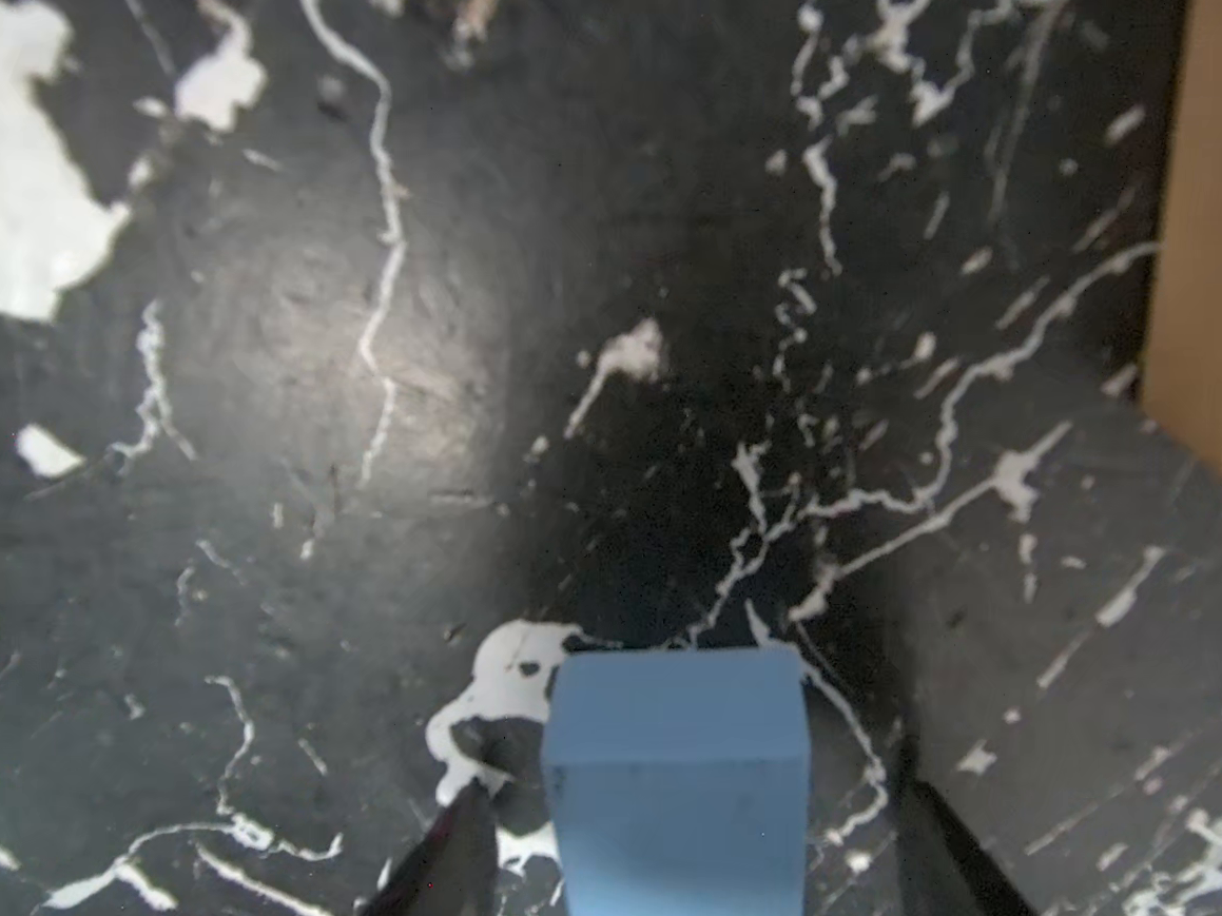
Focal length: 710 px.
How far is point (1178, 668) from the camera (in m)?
0.087
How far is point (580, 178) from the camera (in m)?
0.064
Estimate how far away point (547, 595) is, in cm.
8.4
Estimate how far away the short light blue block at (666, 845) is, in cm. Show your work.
Physical size ≈ 2.7 cm
Endpoints: (559, 845), (803, 845)
Size in the image = 803 - 559 = 244 px
Depth = focal length · physical size / size in the image = 710 · 2.7 / 244 = 7.9 cm
